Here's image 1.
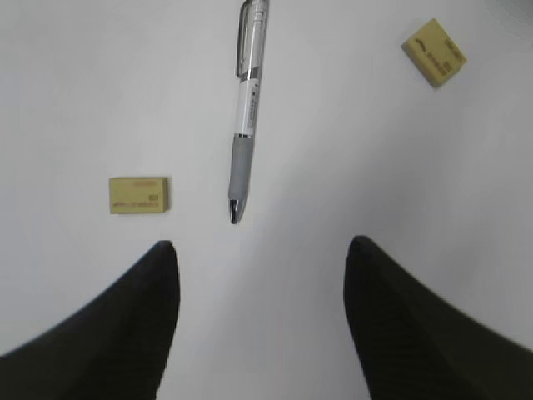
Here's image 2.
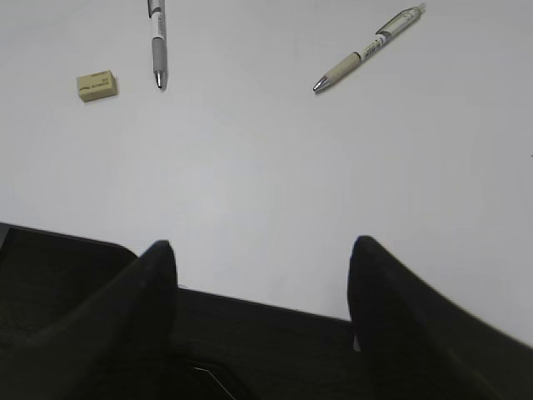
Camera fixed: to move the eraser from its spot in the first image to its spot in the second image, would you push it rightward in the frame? No.
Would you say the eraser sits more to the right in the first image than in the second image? Yes.
